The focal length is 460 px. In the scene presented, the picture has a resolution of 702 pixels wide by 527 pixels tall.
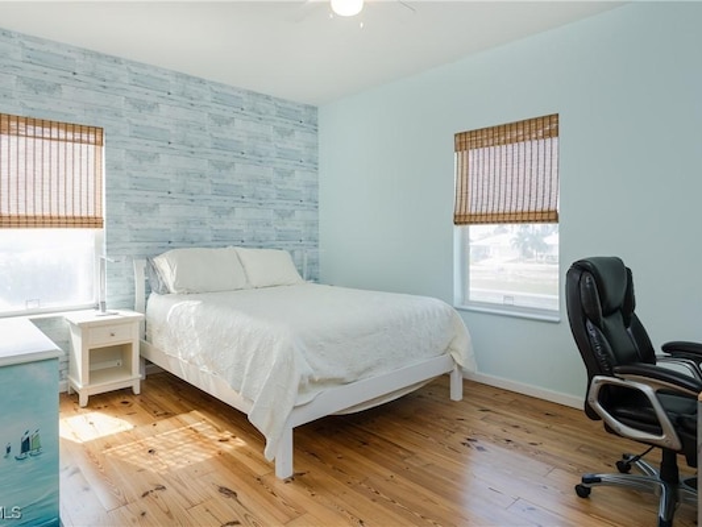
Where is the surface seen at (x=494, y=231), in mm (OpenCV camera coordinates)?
(1149, -258, 3624)

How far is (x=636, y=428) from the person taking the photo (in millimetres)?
1739

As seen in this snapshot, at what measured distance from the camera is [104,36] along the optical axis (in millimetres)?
3271

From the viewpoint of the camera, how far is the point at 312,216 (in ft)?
16.5

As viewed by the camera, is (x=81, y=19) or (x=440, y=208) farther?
(x=440, y=208)

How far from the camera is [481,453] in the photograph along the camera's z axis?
8.09 ft

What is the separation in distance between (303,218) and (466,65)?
2239mm

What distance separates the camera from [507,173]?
342cm

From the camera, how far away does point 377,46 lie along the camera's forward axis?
3.41 meters

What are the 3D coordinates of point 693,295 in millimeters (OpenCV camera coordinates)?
(1986, 187, 2610)

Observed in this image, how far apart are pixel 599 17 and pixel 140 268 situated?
3761 millimetres

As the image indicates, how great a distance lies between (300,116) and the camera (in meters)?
4.90

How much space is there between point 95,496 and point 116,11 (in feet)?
9.14

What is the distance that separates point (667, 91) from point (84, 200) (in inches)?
160

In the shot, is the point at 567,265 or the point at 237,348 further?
the point at 567,265

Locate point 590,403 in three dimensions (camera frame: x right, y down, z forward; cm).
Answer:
(99, 58, 186)

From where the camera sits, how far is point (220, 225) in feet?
14.1

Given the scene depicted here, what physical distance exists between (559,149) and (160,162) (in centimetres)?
316

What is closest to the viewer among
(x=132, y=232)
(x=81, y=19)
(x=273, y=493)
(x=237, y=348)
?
(x=273, y=493)

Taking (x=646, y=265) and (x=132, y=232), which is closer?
(x=646, y=265)

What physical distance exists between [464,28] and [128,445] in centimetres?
337

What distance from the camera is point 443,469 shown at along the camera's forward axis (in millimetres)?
2305

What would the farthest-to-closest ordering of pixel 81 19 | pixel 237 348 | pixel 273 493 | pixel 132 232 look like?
pixel 132 232, pixel 81 19, pixel 237 348, pixel 273 493
